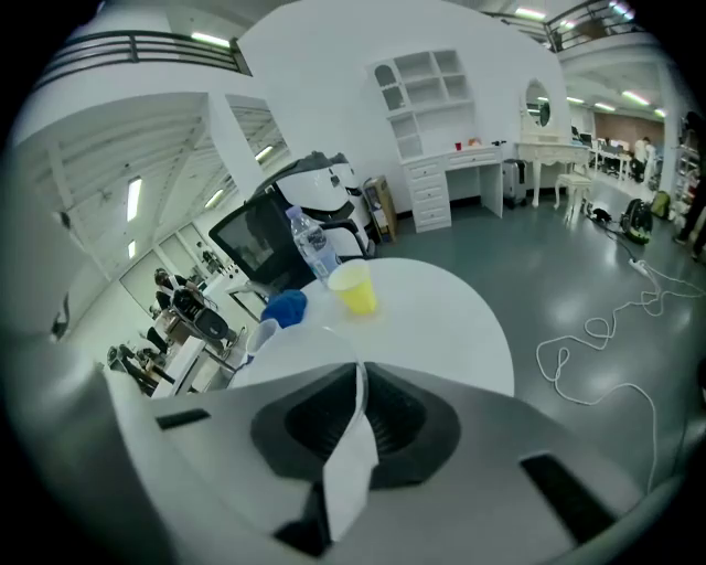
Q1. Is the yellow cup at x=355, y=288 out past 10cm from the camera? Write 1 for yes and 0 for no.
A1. 1

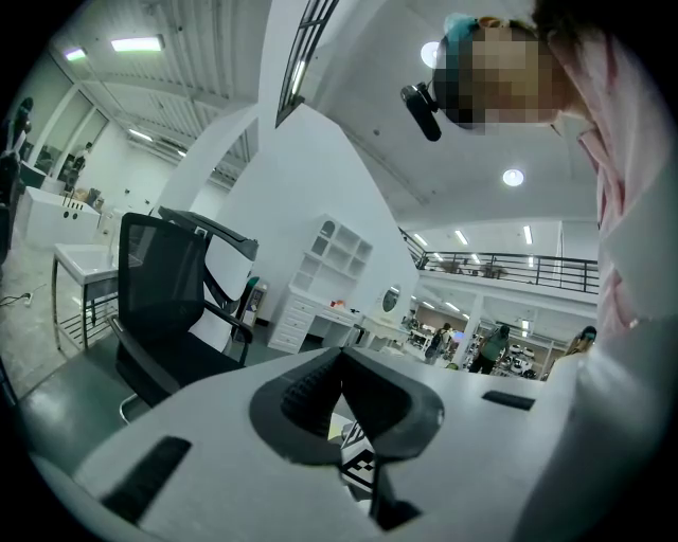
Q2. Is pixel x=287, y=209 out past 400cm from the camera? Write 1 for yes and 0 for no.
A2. 0

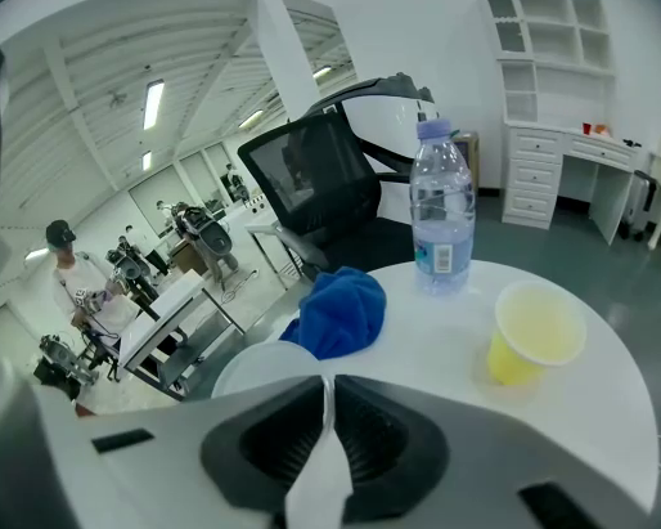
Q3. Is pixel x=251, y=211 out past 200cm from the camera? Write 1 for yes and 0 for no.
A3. 1

